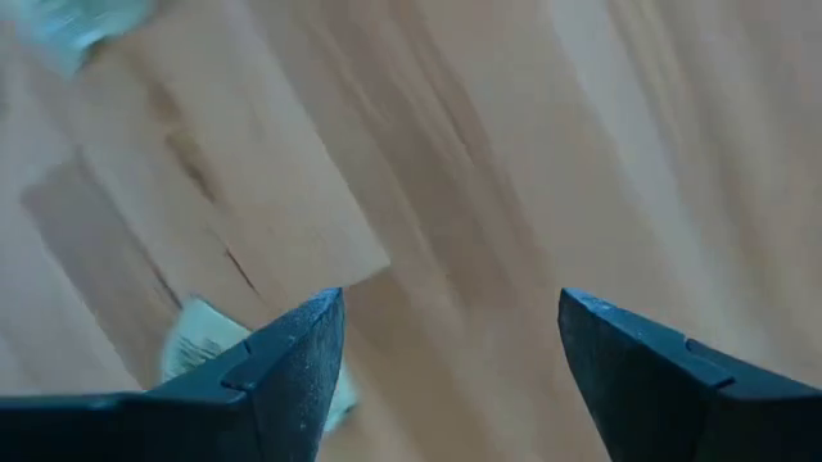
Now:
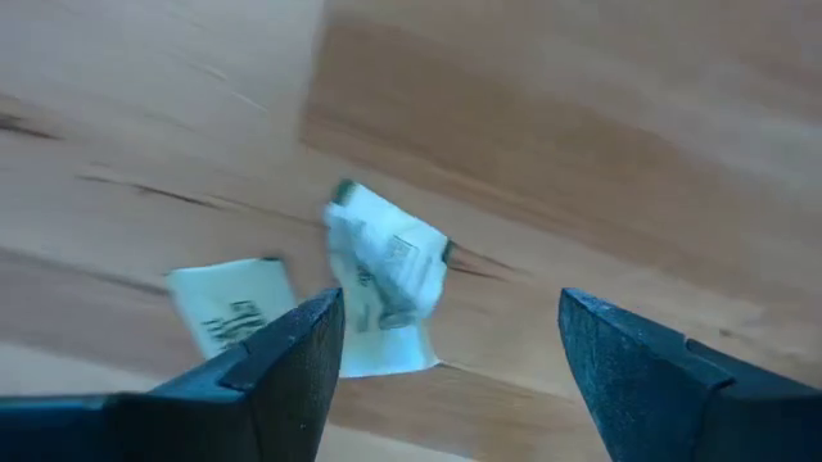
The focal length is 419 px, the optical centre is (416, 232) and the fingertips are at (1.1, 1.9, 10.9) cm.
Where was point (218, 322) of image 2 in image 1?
[194, 346]
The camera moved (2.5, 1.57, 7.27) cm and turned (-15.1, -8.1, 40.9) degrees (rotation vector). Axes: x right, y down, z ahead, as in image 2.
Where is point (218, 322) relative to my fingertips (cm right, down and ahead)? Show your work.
In image 1: (194, 346)
Lens distortion: small
With the camera's turn undone = (194, 346) rotated by (15.1, 8.1, -40.9) degrees = (350, 323)
Shift in x = 350 − 218 = 132 px
Pixels from centre = 350 − 416 = -66 px
Depth = (focal length × move right − pixels from centre × move ahead) / shift = (419 × 2.5 − (-66) × 7.27) / 132 = (1047.5 − (-479.82)) / 132 = 1527.32 / 132 = 11.6 cm
Right of the camera = (x − centre x) × depth / focal length = (218 − 416) × 11.6 / 419 = -5.5 cm
Down from the camera = (y − centre y) × depth / focal length = (322 − 232) × 11.6 / 419 = 2.5 cm
Offset = (right, down, depth) − fingertips = (-5.5, 2.5, 11.6) − (1.1, 1.9, 10.9) = (-6.6, 0.6, 0.7) cm
Would the fingertips close on that exact spot? no
